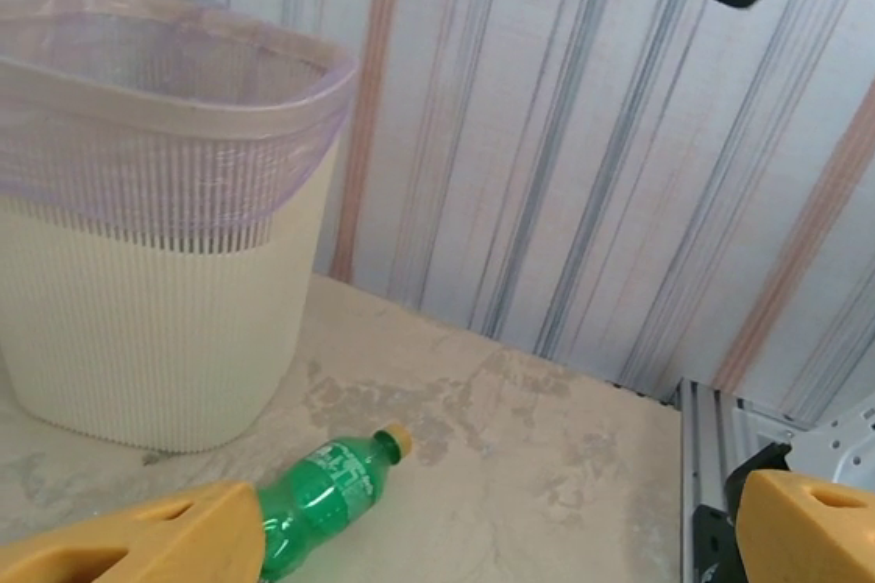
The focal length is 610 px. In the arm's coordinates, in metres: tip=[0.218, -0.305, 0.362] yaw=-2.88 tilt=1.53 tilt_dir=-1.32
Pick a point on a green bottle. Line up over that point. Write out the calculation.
Green bottle: at (331, 487)
Going straight down, the gripper lands: below the image
Offset right in the image ≈ -0.053 m
Offset up in the image ≈ 0.243 m
Image right, in the arm's axes = (cos(yaw), sin(yaw)) = (cos(-2.88), sin(-2.88)) = (-0.966, -0.259)
Image up, in the arm's axes = (-sin(yaw), cos(yaw)) = (0.259, -0.966)
Move = offset right × image right + offset up × image up = -0.053 × (-0.966, -0.259) + 0.243 × (0.259, -0.966) = (0.114, -0.221) m
Target = tip + move = (0.218, -0.305) + (0.114, -0.221) = (0.332, -0.526) m
Length of the move = √(0.114² + (-0.221)²) = 0.249 m
Lined up before moving (within 0.02 m)? 0.249 ≥ 0.02, so no
